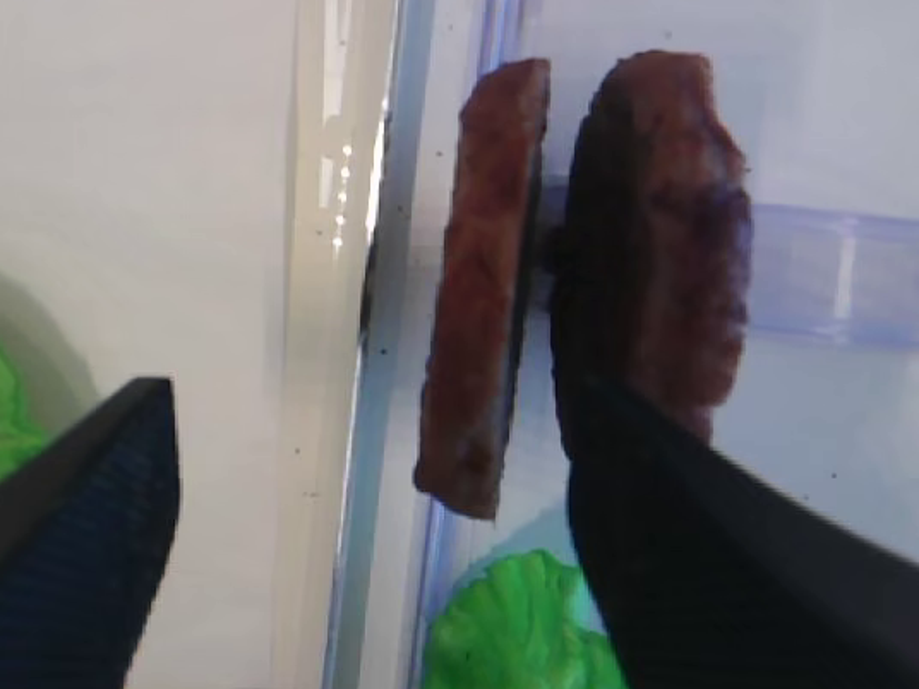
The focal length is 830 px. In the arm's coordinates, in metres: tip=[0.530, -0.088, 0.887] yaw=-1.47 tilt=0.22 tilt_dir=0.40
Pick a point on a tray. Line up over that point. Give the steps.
Tray: at (336, 218)
Spot straight below the gripper: (396, 291)
Gap right in the picture: about -0.016 m
Gap up in the picture: about 0.020 m
Picture right, in the arm's axes = (cos(yaw), sin(yaw)) = (cos(-1.47), sin(-1.47)) = (0.101, -0.995)
Picture up, in the arm's axes = (-sin(yaw), cos(yaw)) = (0.995, 0.101)
Move = gap right * picture right + gap up * picture up = -0.016 * (0.101, -0.995) + 0.020 * (0.995, 0.101) = (0.018, 0.018) m
Goal = tip + move = (0.530, -0.088) + (0.018, 0.018) = (0.548, -0.070) m
Length of the move = sqrt(0.018^2 + 0.018^2) = 0.025 m
Already lined up (within 0.02 m)? 0.025 >= 0.02, so no
